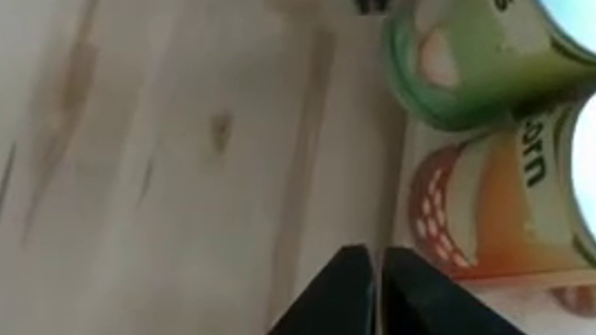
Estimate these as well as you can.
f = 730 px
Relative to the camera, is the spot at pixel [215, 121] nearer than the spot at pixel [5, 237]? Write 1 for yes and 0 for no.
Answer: 0
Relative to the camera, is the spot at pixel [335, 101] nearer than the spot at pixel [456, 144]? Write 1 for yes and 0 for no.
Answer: 0
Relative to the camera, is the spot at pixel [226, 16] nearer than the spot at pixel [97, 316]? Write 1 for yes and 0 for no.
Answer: 0
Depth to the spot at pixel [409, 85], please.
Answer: Close to 32.0 centimetres.
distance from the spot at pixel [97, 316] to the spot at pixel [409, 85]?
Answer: Straight line: 16.4 centimetres.
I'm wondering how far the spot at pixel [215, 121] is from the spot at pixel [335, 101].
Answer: About 6.5 centimetres apart.
